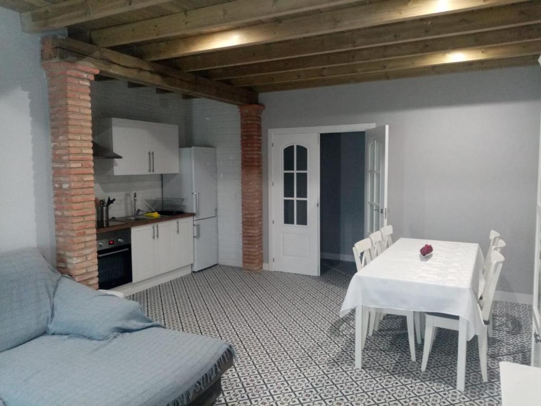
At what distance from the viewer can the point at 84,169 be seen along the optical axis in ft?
11.8

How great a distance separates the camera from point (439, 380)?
10.3 ft

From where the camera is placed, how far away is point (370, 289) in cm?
318

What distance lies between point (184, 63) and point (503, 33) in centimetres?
315

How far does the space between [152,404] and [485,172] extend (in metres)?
4.45

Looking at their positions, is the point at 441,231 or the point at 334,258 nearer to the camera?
the point at 441,231

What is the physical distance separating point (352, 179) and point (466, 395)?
443 centimetres

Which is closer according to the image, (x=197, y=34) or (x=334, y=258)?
(x=197, y=34)

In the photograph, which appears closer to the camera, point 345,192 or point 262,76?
point 262,76

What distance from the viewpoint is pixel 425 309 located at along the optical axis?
3.02m

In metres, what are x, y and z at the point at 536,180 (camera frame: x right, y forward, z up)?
(3.01, 4.72, 0.26)

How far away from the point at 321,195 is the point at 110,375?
211 inches

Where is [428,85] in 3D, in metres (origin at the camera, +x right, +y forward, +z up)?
(1.97, 5.18, 1.46)

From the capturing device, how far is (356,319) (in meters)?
3.24

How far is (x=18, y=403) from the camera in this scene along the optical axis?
7.01 ft

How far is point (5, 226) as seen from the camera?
3.38 meters

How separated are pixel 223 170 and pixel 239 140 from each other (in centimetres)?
54

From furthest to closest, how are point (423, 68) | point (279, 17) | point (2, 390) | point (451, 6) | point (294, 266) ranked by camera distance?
point (294, 266), point (423, 68), point (279, 17), point (451, 6), point (2, 390)

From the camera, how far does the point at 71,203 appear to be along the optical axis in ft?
11.6

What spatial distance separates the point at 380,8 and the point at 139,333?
2.91 m

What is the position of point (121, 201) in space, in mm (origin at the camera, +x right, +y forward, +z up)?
(-2015, 5641, 18)

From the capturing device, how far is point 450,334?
13.0ft

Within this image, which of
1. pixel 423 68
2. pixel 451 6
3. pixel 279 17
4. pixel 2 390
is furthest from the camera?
pixel 423 68
